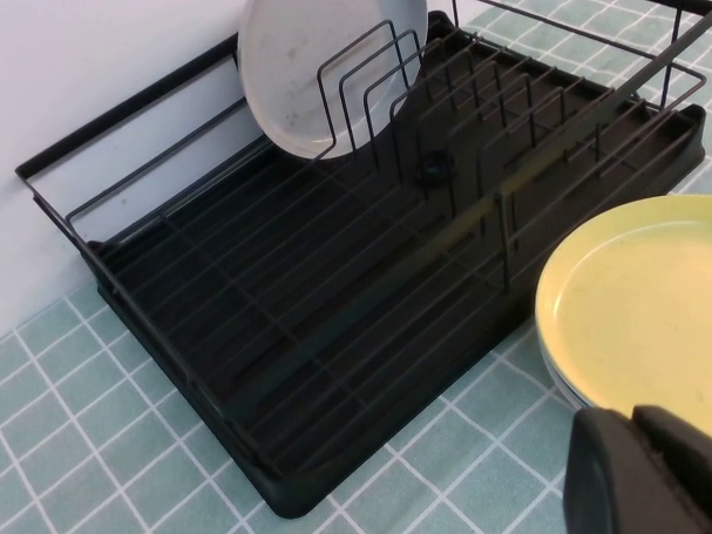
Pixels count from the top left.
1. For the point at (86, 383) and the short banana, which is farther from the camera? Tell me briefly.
I can't answer that: there isn't a short banana in the photo.
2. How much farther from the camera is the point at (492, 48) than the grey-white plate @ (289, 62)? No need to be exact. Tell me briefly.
by 159mm
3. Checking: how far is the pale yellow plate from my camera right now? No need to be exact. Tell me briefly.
467mm, roughly.
